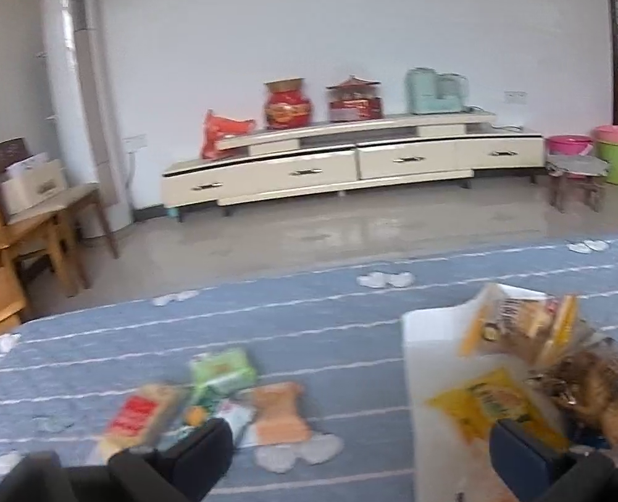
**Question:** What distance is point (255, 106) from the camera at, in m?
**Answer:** 2.510 meters

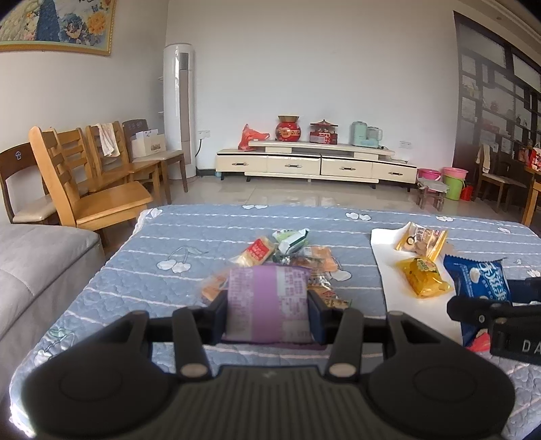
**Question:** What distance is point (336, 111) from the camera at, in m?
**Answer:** 2.322 meters

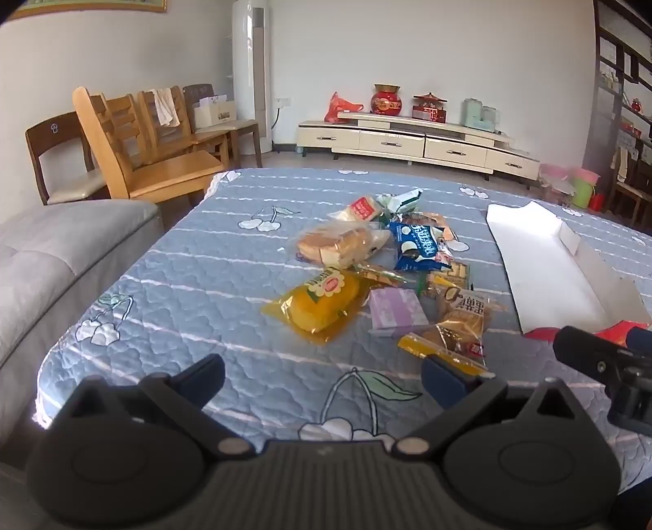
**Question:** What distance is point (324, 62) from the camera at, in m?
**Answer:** 2.100 meters

